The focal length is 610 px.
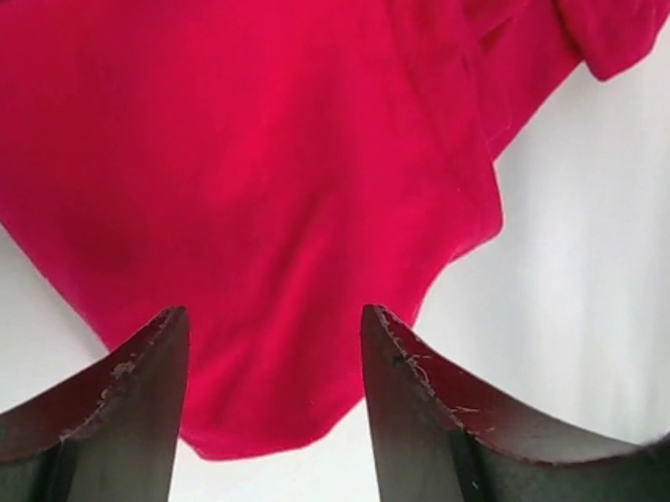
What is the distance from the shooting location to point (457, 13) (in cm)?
22.4

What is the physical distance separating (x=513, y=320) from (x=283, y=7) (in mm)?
212

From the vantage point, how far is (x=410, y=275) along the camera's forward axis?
211 mm

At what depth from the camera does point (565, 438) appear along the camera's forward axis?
74 millimetres

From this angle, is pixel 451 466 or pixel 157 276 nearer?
pixel 451 466

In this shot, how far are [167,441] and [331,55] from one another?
0.434 ft

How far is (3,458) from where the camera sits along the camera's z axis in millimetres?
55

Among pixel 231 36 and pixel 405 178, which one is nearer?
pixel 231 36

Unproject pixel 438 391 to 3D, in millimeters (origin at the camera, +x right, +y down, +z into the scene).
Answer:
(15, 21, 94)

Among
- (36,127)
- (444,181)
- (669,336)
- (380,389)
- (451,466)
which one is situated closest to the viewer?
(451,466)

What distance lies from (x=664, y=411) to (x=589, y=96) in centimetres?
28.9

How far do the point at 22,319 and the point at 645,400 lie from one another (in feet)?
1.451

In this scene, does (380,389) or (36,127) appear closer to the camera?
(380,389)

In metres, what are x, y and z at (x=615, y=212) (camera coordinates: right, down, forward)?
(0.164, -0.023, 0.375)

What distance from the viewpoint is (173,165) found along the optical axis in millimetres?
171

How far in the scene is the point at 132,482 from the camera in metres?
0.091

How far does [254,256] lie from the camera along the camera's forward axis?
187 mm

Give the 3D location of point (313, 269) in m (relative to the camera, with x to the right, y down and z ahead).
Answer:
(-0.007, 0.006, 0.196)

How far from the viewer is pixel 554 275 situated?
345mm

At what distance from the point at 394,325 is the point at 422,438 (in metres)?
0.043

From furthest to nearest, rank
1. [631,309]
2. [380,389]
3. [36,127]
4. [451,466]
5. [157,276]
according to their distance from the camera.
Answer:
[631,309] > [157,276] > [36,127] > [380,389] > [451,466]

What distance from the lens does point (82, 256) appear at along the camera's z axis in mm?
161

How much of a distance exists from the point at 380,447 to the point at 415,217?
0.350 ft
